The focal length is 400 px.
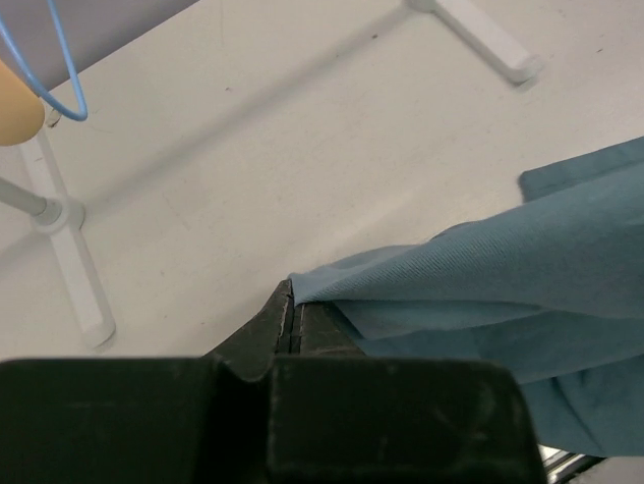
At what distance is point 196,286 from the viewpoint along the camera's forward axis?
0.467m

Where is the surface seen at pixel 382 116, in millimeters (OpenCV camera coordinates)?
(74, -154, 493)

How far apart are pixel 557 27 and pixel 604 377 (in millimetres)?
410

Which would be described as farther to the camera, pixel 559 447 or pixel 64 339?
pixel 64 339

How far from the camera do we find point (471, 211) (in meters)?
0.445

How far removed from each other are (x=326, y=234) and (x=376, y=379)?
42.9cm

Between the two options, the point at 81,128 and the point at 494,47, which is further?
the point at 81,128

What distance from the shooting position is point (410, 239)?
0.446 metres

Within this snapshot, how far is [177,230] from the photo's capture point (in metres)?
0.491

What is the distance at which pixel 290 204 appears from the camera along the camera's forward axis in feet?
1.571

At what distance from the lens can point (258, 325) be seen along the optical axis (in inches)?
3.89

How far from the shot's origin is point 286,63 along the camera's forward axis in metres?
0.536

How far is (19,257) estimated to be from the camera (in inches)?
20.15

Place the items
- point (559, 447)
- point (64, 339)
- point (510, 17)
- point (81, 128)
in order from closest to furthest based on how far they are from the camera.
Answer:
point (559, 447) < point (64, 339) < point (510, 17) < point (81, 128)

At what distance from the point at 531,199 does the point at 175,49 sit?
1.690ft

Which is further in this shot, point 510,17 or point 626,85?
point 510,17

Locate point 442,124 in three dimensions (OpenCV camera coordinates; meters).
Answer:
(0.143, -0.140, 0.479)

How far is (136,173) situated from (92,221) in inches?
3.33

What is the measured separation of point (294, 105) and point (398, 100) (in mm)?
132

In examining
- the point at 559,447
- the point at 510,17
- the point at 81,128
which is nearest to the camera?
the point at 559,447

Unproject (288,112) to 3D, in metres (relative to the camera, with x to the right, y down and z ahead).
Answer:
(-0.043, -0.166, 0.515)

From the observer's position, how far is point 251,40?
556 mm

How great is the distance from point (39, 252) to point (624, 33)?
773 mm
